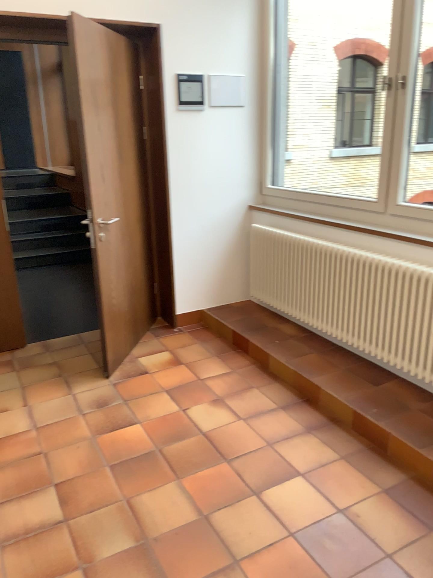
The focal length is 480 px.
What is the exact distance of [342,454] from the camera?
2.32 meters

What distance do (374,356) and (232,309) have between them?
1394mm

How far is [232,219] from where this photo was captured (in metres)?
3.90

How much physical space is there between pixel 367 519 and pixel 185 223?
242cm

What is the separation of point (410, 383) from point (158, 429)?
55.7 inches

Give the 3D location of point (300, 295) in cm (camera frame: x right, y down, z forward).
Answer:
(59, 9, 333)

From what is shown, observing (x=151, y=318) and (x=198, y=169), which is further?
(x=151, y=318)

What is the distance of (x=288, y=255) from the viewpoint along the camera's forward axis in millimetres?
3375

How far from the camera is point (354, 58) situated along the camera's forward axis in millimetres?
4203

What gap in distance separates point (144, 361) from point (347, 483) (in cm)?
164

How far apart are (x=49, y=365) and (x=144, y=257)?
1.11 m

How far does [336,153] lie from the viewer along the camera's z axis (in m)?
4.34

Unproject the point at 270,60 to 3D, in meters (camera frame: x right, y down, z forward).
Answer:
(0.42, -1.71, 3.68)

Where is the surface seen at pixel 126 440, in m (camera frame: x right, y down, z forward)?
(-0.46, 0.81, 2.44)

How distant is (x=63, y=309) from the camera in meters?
4.04

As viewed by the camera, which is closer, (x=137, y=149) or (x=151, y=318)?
(x=137, y=149)

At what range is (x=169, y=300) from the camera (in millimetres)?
3811

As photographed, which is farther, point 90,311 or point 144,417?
point 90,311

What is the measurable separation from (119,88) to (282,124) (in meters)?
1.38

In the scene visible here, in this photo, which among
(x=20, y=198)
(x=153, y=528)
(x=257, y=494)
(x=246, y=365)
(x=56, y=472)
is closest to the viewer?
(x=153, y=528)

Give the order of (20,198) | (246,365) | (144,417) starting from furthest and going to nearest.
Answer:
(20,198), (246,365), (144,417)

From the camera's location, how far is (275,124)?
3828 mm

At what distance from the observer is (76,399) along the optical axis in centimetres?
283
